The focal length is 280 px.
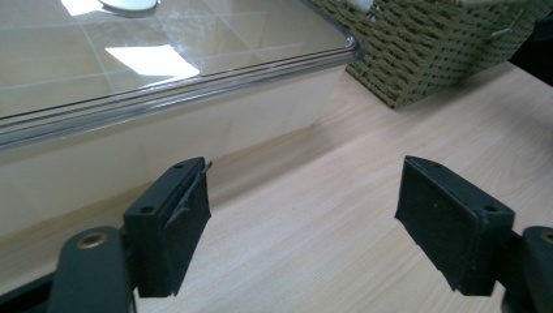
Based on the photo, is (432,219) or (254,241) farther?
(254,241)

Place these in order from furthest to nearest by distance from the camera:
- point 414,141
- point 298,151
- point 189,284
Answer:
point 414,141 > point 298,151 > point 189,284

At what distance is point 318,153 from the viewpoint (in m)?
0.248

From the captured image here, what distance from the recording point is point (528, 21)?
0.407 m

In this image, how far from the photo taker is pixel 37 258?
5.81 inches

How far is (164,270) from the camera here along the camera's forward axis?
0.222 ft

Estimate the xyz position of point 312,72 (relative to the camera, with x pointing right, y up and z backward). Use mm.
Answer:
(24, 55, -185)

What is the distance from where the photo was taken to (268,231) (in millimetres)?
190

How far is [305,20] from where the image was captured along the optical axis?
0.845ft

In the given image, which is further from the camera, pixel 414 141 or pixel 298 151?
pixel 414 141

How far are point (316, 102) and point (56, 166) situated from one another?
0.591 ft

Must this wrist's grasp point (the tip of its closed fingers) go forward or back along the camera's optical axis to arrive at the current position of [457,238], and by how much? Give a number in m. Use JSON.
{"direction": "back", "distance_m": 0.041}

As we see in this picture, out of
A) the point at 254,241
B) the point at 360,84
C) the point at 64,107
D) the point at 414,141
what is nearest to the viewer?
the point at 64,107

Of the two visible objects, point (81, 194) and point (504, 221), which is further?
point (81, 194)

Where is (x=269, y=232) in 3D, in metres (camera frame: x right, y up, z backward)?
(-0.004, -0.051, -0.189)

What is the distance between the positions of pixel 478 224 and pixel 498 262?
0.035ft

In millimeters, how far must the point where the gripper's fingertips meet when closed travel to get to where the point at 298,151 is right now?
132

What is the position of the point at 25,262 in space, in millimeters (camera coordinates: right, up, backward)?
(-130, -55, -145)

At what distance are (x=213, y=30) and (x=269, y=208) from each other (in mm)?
178

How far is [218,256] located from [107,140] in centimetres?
9.0

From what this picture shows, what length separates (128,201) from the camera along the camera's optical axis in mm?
179

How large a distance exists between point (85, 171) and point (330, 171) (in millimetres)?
172

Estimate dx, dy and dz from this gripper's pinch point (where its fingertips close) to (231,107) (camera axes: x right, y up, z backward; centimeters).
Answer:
(-3.8, 3.7, -6.4)

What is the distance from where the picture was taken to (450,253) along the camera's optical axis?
0.243ft

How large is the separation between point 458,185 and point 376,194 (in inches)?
6.32

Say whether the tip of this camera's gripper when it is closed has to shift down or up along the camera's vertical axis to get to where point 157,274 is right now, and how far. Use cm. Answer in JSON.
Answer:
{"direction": "down", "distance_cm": 2.2}

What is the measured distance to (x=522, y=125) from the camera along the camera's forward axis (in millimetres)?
372
